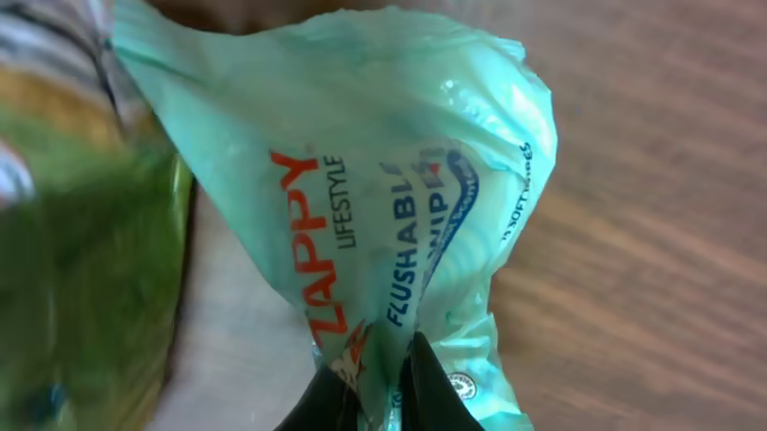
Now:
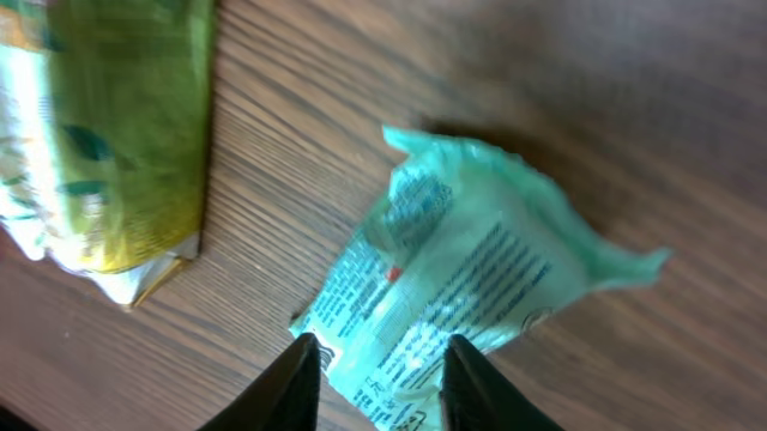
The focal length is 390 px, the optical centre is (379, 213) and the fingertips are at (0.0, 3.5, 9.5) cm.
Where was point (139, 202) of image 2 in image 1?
[95, 407]
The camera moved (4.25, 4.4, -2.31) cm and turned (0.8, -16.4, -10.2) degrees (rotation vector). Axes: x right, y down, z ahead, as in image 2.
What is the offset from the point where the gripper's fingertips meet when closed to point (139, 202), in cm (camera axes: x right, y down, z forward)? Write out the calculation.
Match in image 1: (95, 407)
Lens distortion: small
Without the rotation = (95, 407) rotated by (-0.8, 16.4, 10.2) degrees = (214, 347)
Shift in y = 347 − 202 = 145 px
Pixels from centre = 347 − 213 = 134 px
Depth = (focal length × move down − pixels from centre × move ahead) / shift = (390 × 4.4 − 134 × (-2.31)) / 145 = (1716 − (-309.54)) / 145 = 2025.54 / 145 = 14.0 cm
Right of the camera = (x − centre x) × depth / focal length = (139 − 379) × 14.0 / 390 = -8.6 cm
Down from the camera = (y − centre y) × depth / focal length = (202 − 213) × 14.0 / 390 = -0.4 cm
From the fingertips = (right, down, depth) − fingertips = (-8.6, -0.4, 14.0) − (0.0, 3.5, 9.5) = (-8.6, -3.9, 4.5) cm
If I closed now, would that point be between the fingertips? no
